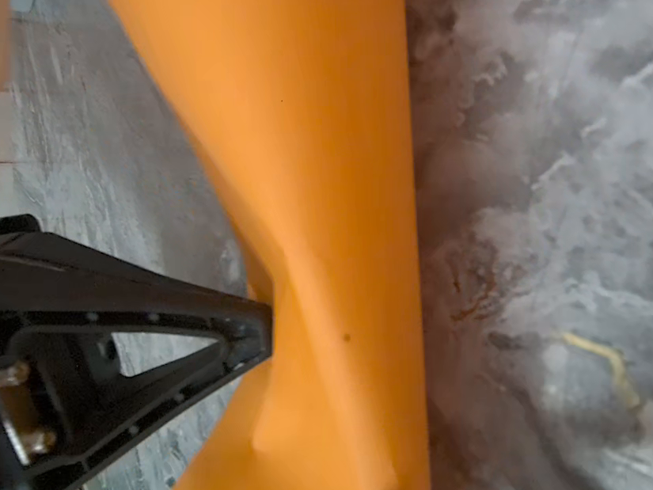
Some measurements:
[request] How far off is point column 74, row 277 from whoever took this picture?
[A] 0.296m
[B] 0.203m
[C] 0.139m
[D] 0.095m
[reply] C
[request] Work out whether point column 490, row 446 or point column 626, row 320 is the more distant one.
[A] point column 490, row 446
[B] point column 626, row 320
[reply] A
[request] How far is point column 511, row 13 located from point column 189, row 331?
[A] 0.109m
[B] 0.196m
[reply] A
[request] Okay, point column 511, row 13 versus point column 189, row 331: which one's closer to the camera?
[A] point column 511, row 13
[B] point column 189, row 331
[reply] A
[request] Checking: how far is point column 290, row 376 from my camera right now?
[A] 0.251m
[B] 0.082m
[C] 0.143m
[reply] C
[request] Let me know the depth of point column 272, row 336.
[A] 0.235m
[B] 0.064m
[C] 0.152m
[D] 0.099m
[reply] C
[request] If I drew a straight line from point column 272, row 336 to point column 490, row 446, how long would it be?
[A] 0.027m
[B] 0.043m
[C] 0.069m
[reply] C
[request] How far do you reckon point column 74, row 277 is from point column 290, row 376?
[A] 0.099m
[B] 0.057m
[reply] B
